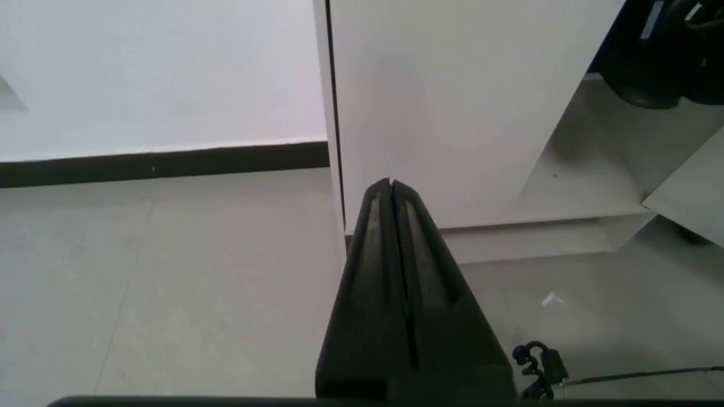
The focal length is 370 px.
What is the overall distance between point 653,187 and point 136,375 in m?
0.723

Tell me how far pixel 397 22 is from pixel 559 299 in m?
0.477

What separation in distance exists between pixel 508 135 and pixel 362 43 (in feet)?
0.582

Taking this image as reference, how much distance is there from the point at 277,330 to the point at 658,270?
599 mm

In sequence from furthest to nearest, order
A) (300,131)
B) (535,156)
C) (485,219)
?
1. (300,131)
2. (485,219)
3. (535,156)

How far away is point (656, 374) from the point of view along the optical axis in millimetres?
491

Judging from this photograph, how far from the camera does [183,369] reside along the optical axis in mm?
486

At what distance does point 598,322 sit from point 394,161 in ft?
1.333

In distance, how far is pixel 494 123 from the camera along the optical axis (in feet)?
1.157

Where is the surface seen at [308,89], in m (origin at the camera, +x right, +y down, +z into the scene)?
(-0.080, -0.180, 0.567)

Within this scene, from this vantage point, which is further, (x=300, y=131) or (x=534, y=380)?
(x=300, y=131)

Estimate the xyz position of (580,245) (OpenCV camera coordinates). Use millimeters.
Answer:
(357, 64, 591)

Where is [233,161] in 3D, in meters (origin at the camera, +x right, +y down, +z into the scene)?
(-0.224, -0.081, 0.650)

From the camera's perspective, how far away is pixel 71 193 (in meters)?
0.647

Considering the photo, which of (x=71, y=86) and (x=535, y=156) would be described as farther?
(x=71, y=86)

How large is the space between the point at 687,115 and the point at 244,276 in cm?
61.0

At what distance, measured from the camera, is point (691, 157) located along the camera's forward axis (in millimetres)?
413

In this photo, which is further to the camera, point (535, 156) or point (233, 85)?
point (233, 85)

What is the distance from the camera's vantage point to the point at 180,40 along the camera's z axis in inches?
19.37

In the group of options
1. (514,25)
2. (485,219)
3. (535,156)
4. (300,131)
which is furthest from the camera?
(300,131)

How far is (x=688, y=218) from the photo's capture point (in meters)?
0.458

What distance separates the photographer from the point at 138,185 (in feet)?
2.163

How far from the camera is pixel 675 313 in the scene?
21.10 inches
